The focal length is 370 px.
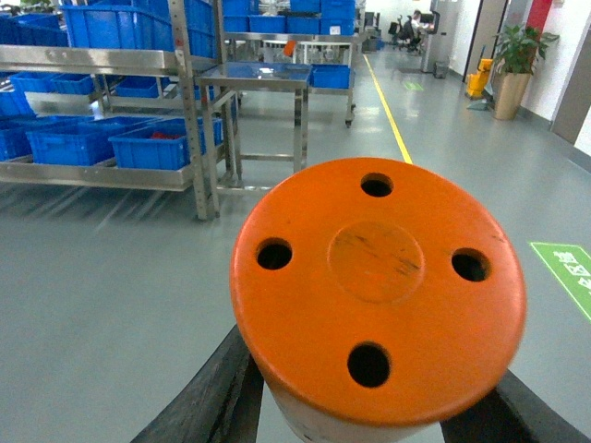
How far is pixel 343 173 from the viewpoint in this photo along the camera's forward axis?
0.228ft

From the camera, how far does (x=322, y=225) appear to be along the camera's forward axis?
67 mm

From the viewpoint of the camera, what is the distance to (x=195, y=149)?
1.90 metres

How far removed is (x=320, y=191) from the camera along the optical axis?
68 millimetres

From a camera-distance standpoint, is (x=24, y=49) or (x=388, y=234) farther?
(x=24, y=49)

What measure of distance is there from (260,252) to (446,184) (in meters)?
0.04

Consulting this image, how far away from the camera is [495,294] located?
0.218ft

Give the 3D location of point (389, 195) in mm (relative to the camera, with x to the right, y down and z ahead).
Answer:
(16, -6, 68)

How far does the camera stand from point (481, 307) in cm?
6.7

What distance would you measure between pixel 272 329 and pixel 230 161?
2620 mm

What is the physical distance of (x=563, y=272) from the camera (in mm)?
1817

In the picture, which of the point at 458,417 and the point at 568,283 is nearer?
the point at 458,417

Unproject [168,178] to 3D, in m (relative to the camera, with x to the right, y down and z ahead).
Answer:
(-0.669, -0.258, 1.852)

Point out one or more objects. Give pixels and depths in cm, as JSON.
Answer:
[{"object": "orange cap", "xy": [379, 287], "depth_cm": 6.7}]

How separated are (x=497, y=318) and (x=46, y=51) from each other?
203.2 cm

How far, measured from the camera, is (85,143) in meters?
1.86
